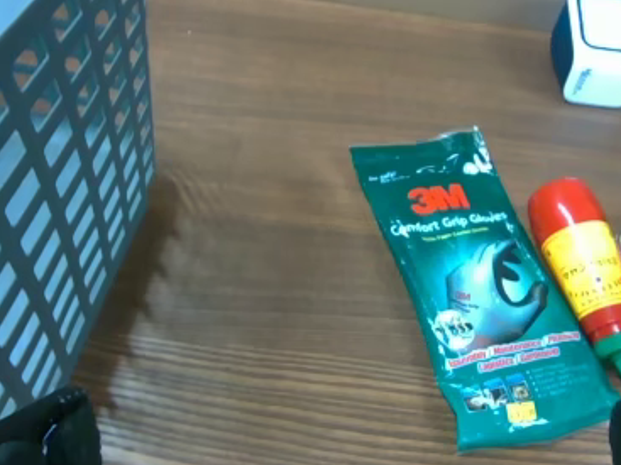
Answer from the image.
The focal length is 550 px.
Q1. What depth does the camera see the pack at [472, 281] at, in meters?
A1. The depth is 0.437 m.

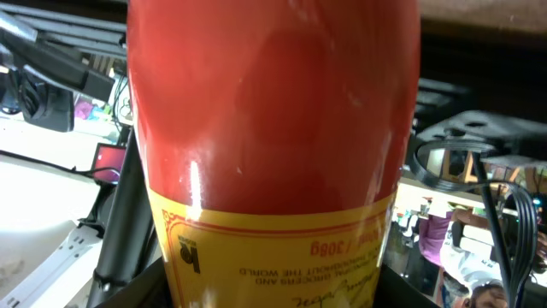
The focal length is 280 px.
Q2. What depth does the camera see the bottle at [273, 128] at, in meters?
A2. The depth is 0.058 m.

